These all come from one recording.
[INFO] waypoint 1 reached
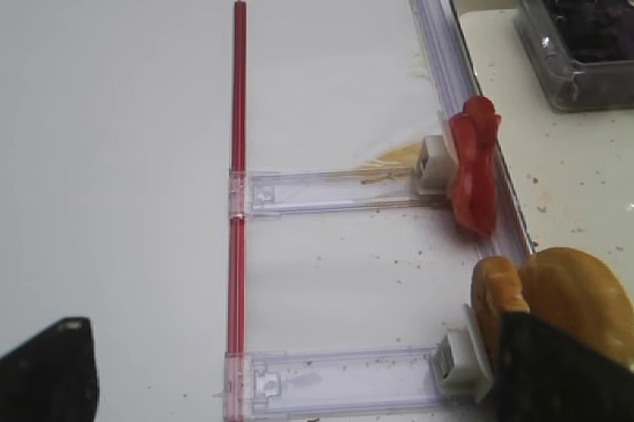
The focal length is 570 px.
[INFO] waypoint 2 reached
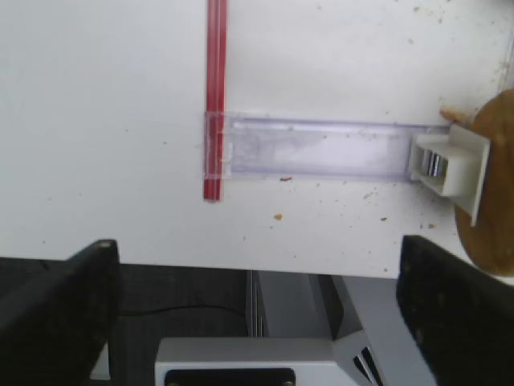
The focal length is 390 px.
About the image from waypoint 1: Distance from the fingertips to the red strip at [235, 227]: 10.9 inches.
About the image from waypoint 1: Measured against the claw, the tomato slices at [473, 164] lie right.
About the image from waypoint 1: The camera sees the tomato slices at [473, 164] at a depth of 13.8 inches.
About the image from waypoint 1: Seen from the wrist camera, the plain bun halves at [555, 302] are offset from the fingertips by 5.0 inches to the right.
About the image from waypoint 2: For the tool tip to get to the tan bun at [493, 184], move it 4.2 inches to the right, 0.0 inches up and 2.4 inches forward.
